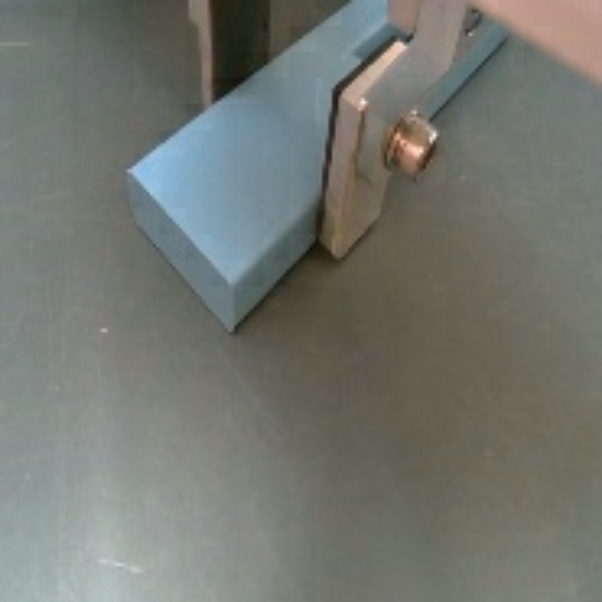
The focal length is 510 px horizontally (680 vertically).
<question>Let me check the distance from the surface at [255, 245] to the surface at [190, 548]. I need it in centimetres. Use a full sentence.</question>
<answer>The actual distance between the surface at [255, 245] and the surface at [190, 548] is close to 5.0 centimetres.</answer>
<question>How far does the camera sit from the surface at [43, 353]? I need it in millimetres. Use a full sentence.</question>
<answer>The camera sees the surface at [43, 353] at a depth of 118 millimetres.</answer>
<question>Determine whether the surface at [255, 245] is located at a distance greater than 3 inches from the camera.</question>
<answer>yes</answer>
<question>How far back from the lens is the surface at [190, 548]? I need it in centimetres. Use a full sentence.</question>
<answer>From the viewpoint of this photo, the surface at [190, 548] is 10.2 centimetres away.</answer>
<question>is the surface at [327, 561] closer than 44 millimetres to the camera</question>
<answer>no</answer>
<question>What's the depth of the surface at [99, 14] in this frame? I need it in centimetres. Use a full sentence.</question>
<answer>The camera is separated from the surface at [99, 14] by 18.5 centimetres.</answer>
